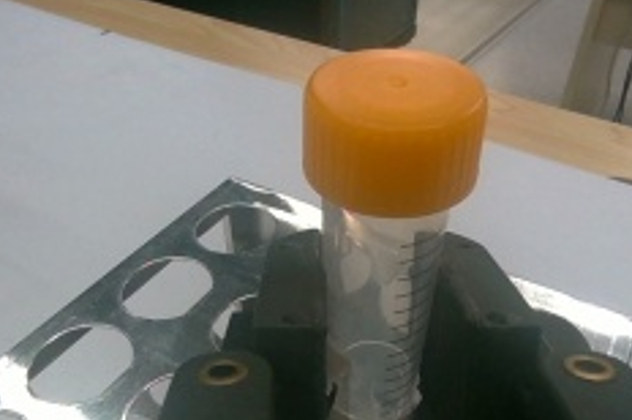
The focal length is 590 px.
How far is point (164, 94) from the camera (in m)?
0.342
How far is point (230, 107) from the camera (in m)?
0.331
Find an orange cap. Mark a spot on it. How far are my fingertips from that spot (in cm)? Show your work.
Where the fingertips would meet: pixel (376, 323), depth ≈ 11.2 cm
Orange cap: pixel (396, 102), depth ≈ 5.7 cm
Ahead = object depth - fingertip depth = 5.7 - 11.2 = -5.5 cm
Right of the fingertips ≈ -0.2 cm
Down from the fingertips ≈ -2.5 cm
Distance = sqrt(ahead^2 + right^2 + down^2) = sqrt((-5.5)^2 + (-0.2)^2 + (-2.5)^2) = 6.0 cm
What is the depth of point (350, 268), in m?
0.071
